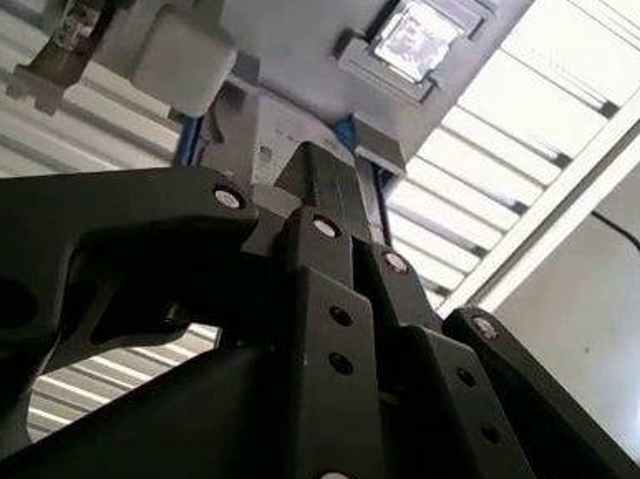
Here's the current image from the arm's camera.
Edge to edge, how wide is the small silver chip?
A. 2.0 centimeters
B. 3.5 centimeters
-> B.
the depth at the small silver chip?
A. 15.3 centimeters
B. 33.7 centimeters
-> B.
